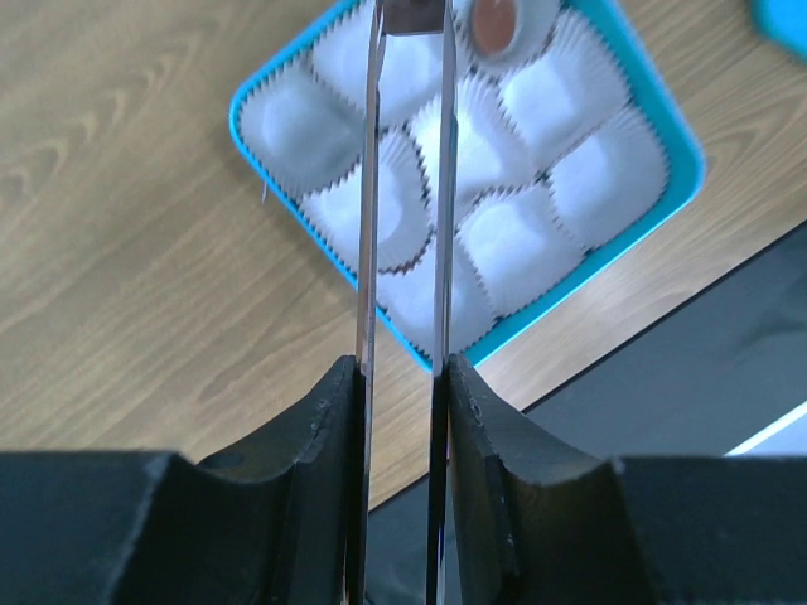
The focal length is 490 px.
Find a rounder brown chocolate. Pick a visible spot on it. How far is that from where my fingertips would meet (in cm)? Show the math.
Where the fingertips would meet: pixel (401, 365), depth ≈ 14.9 cm
Rounder brown chocolate: pixel (488, 37), depth ≈ 26.9 cm
Ahead = object depth - fingertip depth = 26.9 - 14.9 = 12.0 cm
Right of the fingertips ≈ 4.6 cm
Down from the fingertips ≈ -16.6 cm
Distance = √(ahead² + right² + down²) = √(12.0² + 4.6² + (-16.6)²) = 21.0 cm
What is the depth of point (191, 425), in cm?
32.3
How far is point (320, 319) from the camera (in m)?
0.31
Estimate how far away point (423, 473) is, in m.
0.35
